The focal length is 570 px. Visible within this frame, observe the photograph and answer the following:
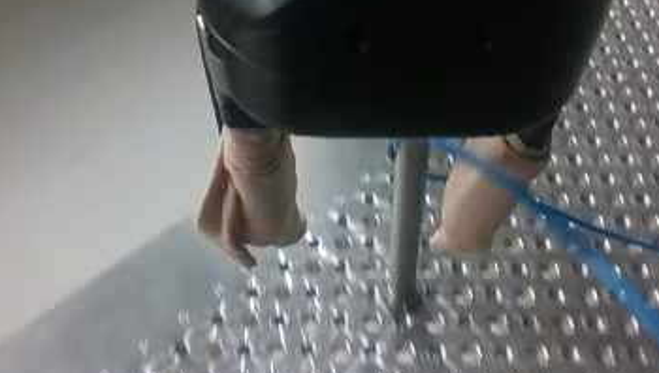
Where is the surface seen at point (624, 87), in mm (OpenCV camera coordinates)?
(183, -61, 354)

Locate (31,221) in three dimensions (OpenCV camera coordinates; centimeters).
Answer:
(-16.0, 1.9, 31.1)

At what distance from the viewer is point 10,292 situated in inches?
11.08

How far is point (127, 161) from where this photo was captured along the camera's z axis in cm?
33.7

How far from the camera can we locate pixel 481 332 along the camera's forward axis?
0.833 feet

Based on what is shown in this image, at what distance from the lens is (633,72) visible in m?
0.363

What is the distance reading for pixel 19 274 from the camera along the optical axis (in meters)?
0.288

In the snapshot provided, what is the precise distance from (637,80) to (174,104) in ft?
0.966

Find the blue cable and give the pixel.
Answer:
[599, 260]

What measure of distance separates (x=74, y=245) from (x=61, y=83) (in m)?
0.143

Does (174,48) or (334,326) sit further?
(174,48)

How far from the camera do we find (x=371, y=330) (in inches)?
10.18

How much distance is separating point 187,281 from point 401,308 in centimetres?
10.5

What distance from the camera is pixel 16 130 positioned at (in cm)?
36.0

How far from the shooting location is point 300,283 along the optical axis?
0.903 ft

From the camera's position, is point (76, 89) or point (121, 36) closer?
point (76, 89)

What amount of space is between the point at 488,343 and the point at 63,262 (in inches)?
8.29

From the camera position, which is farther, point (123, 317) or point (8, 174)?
point (8, 174)

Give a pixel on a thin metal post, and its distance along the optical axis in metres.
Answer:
(405,221), 0.220 metres
